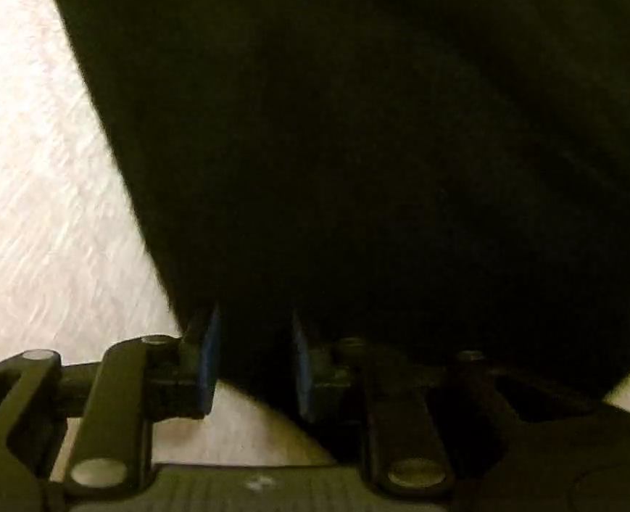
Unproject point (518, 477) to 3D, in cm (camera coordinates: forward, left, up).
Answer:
(6.3, -2.6, -2.9)

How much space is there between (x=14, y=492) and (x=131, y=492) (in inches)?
0.59

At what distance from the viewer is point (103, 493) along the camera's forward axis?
6.0 cm

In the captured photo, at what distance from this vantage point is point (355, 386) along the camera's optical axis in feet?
0.312

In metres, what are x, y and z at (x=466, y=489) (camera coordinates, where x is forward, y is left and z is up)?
(0.064, -0.020, -0.031)

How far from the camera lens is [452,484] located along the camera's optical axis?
0.065 metres

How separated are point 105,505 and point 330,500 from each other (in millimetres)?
27

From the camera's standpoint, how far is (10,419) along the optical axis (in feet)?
0.232

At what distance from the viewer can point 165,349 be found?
0.344 feet

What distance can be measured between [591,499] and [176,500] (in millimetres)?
50

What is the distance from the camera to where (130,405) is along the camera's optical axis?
81 mm

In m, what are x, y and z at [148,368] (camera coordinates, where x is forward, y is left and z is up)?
(0.097, 0.031, -0.021)

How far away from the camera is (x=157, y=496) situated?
0.060m

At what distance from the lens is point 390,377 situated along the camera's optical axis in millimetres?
96

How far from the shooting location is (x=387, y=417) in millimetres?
81
